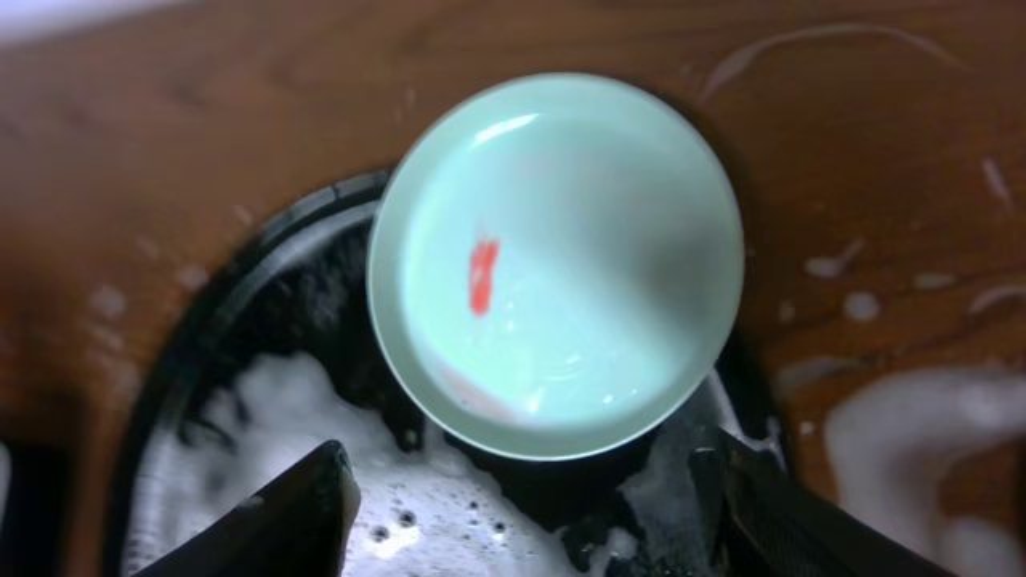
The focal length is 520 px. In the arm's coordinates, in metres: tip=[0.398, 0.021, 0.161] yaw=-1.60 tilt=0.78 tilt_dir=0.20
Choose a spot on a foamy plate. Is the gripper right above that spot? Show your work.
Foamy plate: at (557, 265)
Going straight down, the gripper lands at: (583, 468)
Offset right in the picture ≈ -0.010 m
Offset up in the picture ≈ 0.103 m
Picture right, in the arm's axes = (cos(yaw), sin(yaw)) = (cos(-1.60), sin(-1.60)) = (-0.029, -1.000)
Picture up, in the arm's axes = (-sin(yaw), cos(yaw)) = (1.000, -0.029)
Move = offset right * picture right + offset up * picture up = -0.010 * (-0.029, -1.000) + 0.103 * (1.000, -0.029) = (0.103, 0.007) m
New position = tip + move = (0.398, 0.021) + (0.103, 0.007) = (0.501, 0.028) m
Distance to move = sqrt(0.103^2 + 0.007^2) = 0.103 m
Lined up (within 0.02 m)? 0.103 >= 0.02, so no
